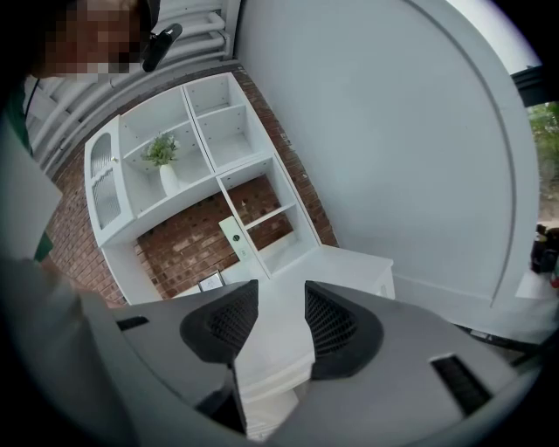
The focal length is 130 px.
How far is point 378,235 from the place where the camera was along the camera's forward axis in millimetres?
663

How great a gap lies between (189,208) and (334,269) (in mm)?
874

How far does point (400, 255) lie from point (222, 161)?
119.5cm

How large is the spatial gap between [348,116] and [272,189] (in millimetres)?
639

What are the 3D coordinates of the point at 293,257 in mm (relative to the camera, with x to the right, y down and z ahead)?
(66, 200, 653)

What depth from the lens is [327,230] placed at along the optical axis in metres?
1.052

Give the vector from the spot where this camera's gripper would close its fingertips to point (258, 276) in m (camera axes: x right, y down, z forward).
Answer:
(-0.092, 0.199, 0.429)

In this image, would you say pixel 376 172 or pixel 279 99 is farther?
pixel 279 99

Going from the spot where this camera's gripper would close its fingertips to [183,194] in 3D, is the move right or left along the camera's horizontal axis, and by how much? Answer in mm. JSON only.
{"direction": "left", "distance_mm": 421}

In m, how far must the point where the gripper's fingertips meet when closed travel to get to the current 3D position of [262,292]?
0.460

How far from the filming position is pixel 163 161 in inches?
18.66

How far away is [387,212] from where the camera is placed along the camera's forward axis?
55.2 centimetres

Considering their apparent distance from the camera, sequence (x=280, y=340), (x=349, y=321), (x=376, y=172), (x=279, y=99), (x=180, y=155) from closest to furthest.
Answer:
(x=349, y=321), (x=280, y=340), (x=376, y=172), (x=180, y=155), (x=279, y=99)

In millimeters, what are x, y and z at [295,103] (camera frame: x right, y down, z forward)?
(97, -759, 706)

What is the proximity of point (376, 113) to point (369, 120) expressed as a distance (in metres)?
0.045

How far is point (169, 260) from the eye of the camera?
0.687 m

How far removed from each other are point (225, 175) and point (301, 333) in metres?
0.608

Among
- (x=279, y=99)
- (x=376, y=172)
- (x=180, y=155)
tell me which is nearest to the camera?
(x=376, y=172)

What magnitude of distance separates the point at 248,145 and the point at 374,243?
1.039 meters

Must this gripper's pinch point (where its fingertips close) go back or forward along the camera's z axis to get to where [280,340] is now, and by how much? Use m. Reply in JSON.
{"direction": "forward", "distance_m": 0.139}

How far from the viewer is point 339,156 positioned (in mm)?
666

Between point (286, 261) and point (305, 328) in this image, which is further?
point (286, 261)

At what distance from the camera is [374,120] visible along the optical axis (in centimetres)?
39.8

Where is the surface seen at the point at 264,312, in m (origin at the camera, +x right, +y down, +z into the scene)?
(-0.054, 0.304, 0.364)

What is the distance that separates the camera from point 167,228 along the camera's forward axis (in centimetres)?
69.5

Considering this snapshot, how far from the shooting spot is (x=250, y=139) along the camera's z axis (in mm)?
741
